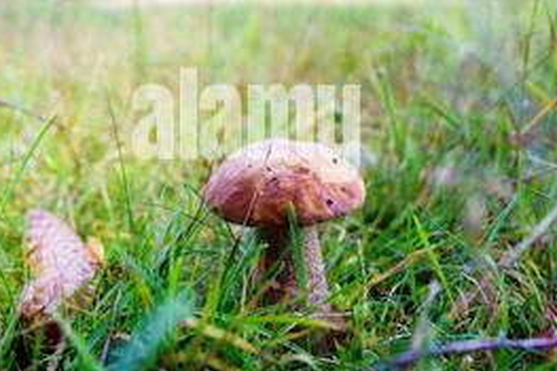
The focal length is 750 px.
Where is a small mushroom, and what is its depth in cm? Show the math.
Pixel: (280, 193)
Edges: (261, 143), (329, 310)
Size in pixels = sqrt((329 - 261)^2 + (310 - 143)^2) = 180 px
True size: about 9.9 cm
Distance = focal length * true size / size in pixels = 750 * 9.9 / 180 = 41.2 cm
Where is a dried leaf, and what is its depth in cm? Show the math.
Pixel: (56, 268)
Edges: (47, 319), (62, 221)
Size in pixels = sqrt((62 - 47)^2 + (319 - 221)^2) = 99 px
True size: about 5.9 cm
Distance = focal length * true size / size in pixels = 750 * 5.9 / 99 = 44.7 cm
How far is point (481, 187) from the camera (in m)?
0.492
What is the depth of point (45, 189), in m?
0.569
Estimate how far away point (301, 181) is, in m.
0.407
